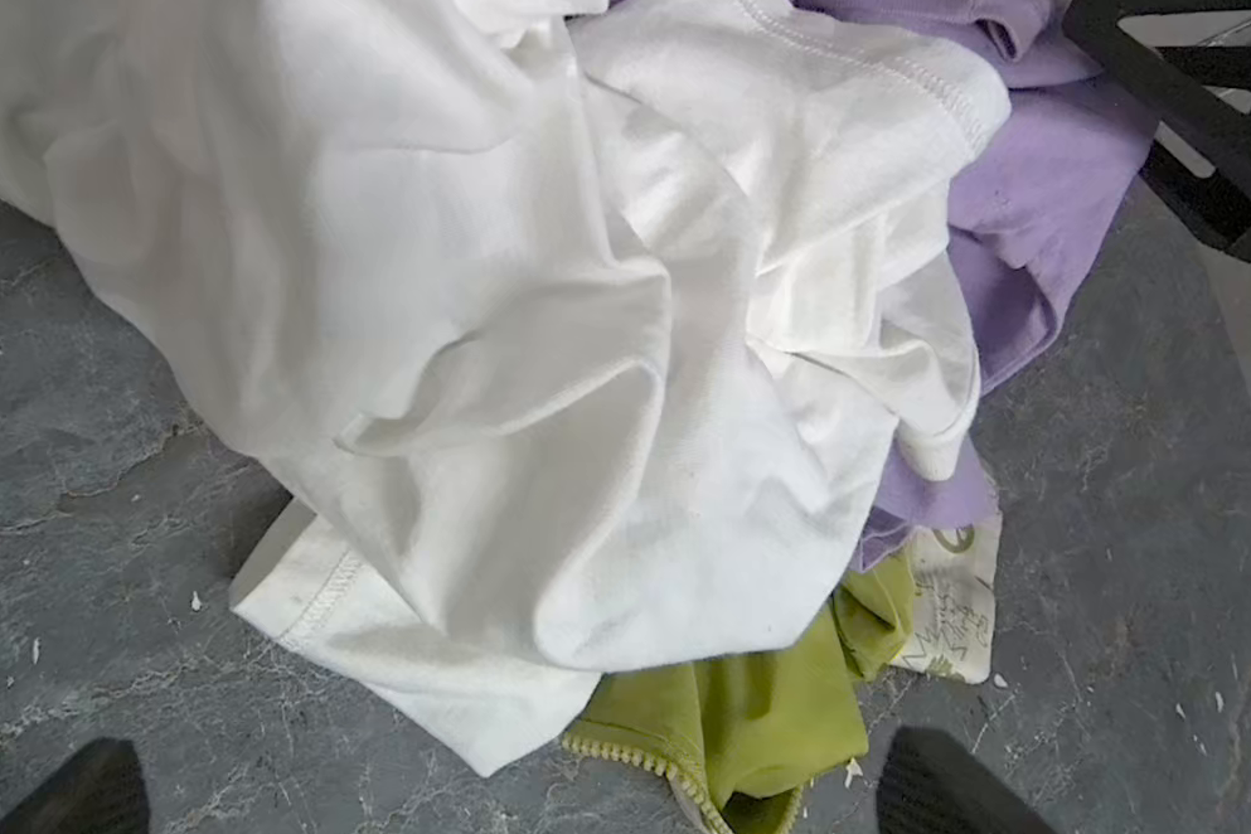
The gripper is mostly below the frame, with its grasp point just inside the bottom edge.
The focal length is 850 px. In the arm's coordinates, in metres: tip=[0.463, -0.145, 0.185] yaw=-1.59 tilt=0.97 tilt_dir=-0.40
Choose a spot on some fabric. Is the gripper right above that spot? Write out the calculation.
Fabric: pixel (541, 277)
Going straight down, the gripper lands at: (212, 753)
Error right in the picture ~ 0.040 m
Error up in the picture ~ 0.096 m
Picture right, in the arm's axes = (cos(yaw), sin(yaw)) = (cos(-1.59), sin(-1.59)) = (-0.019, -1.000)
Picture up, in the arm's axes = (-sin(yaw), cos(yaw)) = (1.000, -0.019)
Move = error right * picture right + error up * picture up = 0.040 * (-0.019, -1.000) + 0.096 * (1.000, -0.019) = (0.095, -0.042) m
New position = tip + move = (0.463, -0.145) + (0.095, -0.042) = (0.558, -0.187) m
Length of the move = sqrt(0.095**2 + (-0.042)**2) = 0.104 m
Lined up (within 0.02 m)? 0.104 >= 0.02, so no
